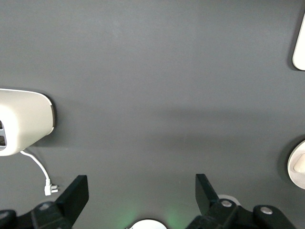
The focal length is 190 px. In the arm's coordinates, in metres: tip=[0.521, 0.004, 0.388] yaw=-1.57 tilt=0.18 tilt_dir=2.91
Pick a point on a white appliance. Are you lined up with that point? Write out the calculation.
White appliance: at (24, 121)
Where the gripper would land: (155, 102)
Gap right in the picture ≈ -0.303 m
Gap up in the picture ≈ -0.016 m
Picture right, in the arm's axes = (cos(yaw), sin(yaw)) = (cos(-1.57), sin(-1.57)) = (0.001, -1.000)
Picture up, in the arm's axes = (-sin(yaw), cos(yaw)) = (1.000, 0.001)
Move = gap right · picture right + gap up · picture up = -0.303 · (0.001, -1.000) + (-0.016) · (1.000, 0.001) = (-0.016, 0.303) m
New position = tip + move = (0.521, 0.004) + (-0.016, 0.303) = (0.505, 0.307) m
Length of the move = √((-0.016)² + 0.303²) = 0.303 m
Lined up (within 0.02 m)? 0.303 ≥ 0.02, so no
